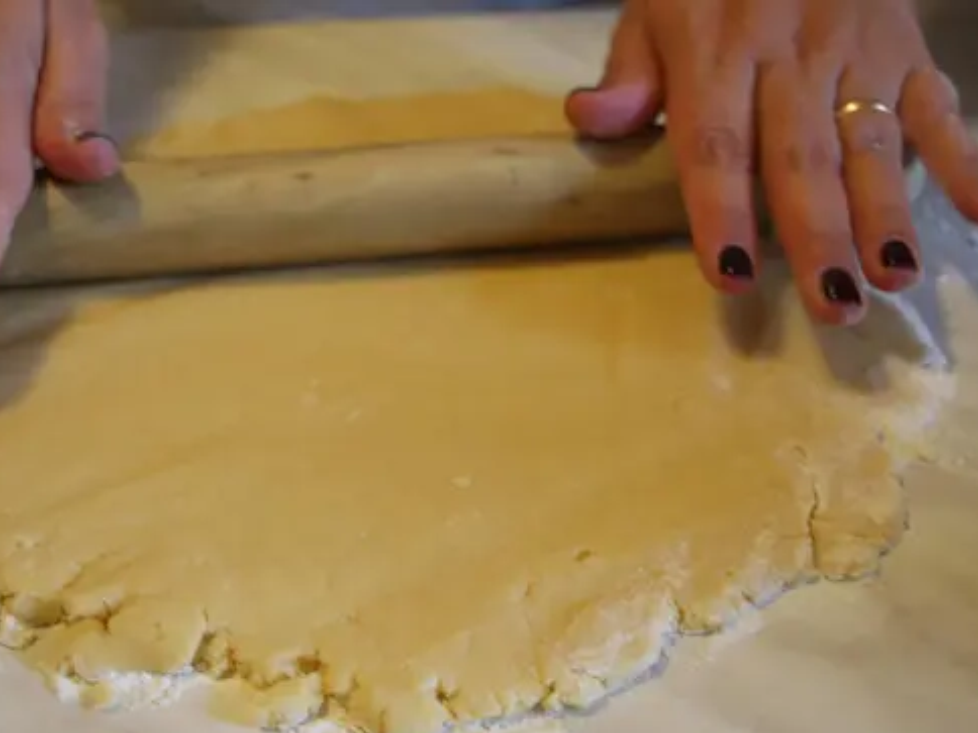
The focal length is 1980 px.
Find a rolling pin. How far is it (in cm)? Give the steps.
Pixel: (354, 208)
Endpoints: (15, 233), (920, 168)
Span in pixels = sqrt((920 - 15)^2 + (233 - 168)^2) = 907 px
Physical span ≈ 27.0 cm
Distance = focal length * physical span / span in pixels = 1980 * 27.0 / 907 = 58.9 cm
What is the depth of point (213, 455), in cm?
54.6
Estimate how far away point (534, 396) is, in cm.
56.1
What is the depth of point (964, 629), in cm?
52.2
